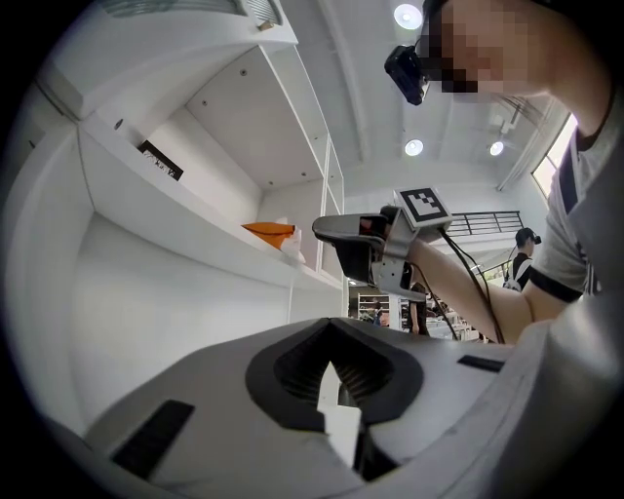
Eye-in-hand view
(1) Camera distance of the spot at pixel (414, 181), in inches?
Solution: 134.1 inches
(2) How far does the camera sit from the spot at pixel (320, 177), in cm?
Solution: 43.8 centimetres
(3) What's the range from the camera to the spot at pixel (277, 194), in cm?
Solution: 47.4 centimetres
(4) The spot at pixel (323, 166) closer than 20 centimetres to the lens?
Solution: No
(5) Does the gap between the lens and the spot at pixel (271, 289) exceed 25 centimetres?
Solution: Yes
